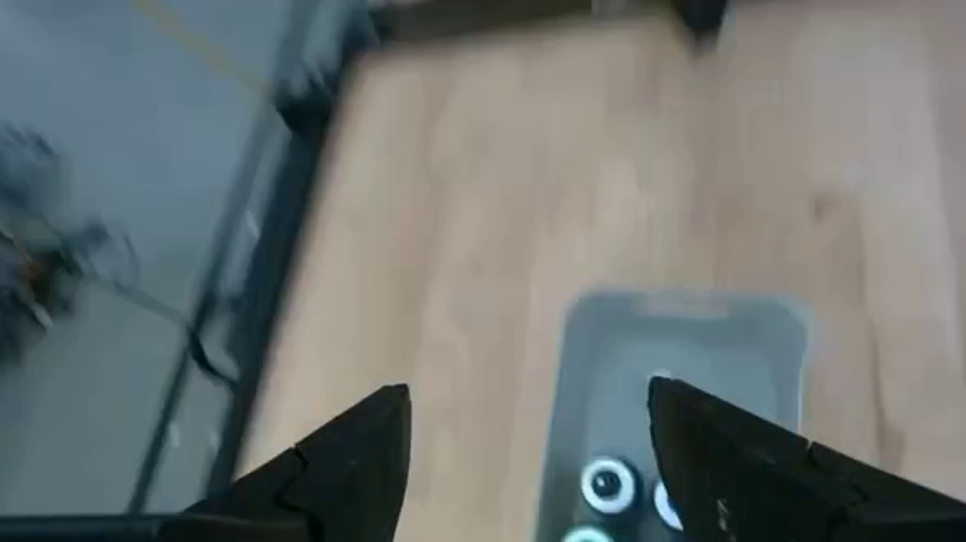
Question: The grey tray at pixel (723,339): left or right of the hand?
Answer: Right

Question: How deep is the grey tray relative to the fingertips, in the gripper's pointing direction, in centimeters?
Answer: 24.1 cm

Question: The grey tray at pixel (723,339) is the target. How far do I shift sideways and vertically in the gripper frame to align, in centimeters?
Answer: 16.0 cm to the right, 9.5 cm down

